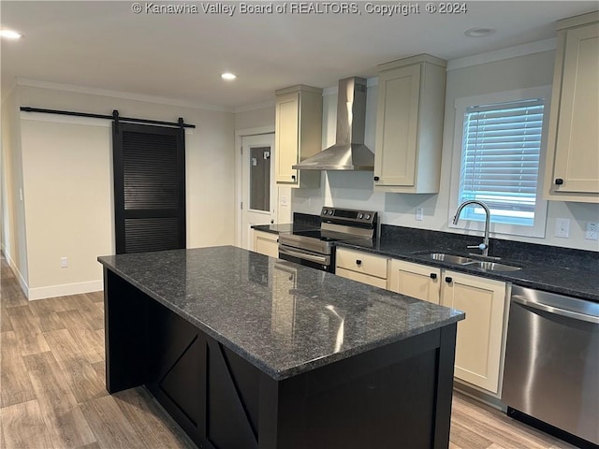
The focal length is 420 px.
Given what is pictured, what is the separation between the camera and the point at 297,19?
2.50 metres

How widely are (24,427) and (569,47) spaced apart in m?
3.76

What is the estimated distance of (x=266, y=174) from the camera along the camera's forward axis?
5.46 m

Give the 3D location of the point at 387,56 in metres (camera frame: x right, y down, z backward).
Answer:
(0.68, -1.28, -3.22)

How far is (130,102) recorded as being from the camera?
502cm

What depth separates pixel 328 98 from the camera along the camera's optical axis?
14.5 feet

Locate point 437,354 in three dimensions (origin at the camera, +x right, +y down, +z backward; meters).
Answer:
(0.55, 0.52, -1.70)

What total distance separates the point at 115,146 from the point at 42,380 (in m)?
2.86

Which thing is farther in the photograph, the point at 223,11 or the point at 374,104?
the point at 374,104

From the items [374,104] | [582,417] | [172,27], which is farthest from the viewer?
[374,104]

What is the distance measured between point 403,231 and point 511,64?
1.53 m

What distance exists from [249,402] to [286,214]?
11.3 feet

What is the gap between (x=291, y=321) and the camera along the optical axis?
156cm

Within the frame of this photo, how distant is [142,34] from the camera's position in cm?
282

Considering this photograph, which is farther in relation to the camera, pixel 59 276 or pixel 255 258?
pixel 59 276

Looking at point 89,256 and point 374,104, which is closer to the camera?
point 374,104

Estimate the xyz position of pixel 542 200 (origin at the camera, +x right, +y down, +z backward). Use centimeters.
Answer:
(164, -16, -286)

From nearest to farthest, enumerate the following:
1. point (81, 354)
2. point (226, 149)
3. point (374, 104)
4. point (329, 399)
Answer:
point (329, 399) < point (81, 354) < point (374, 104) < point (226, 149)

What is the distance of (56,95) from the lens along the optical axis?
179 inches

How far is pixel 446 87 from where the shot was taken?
338 cm

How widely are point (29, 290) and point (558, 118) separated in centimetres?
516

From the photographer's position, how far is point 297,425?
4.23 ft

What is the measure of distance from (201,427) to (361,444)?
3.06 feet
